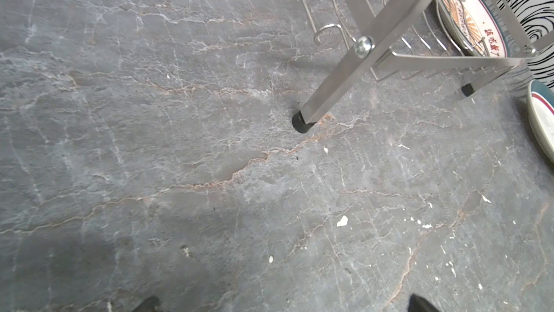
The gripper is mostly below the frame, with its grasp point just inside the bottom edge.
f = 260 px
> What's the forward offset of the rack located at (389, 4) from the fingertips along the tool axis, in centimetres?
The rack located at (389, 4): 7.9 cm.
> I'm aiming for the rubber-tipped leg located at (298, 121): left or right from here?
Right, as far as I can tell.
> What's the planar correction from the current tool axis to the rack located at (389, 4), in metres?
The sideways and vertical offset from the gripper's axis to the rack located at (389, 4) is 0.050 m to the right and 0.092 m up.
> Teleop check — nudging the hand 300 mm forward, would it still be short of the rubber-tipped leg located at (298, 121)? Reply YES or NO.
NO
